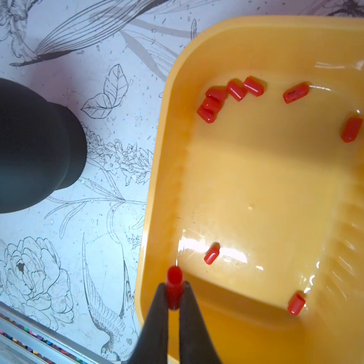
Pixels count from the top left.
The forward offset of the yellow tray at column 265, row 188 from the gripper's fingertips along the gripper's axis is 107 mm.
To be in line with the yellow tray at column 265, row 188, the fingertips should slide 86 mm right.
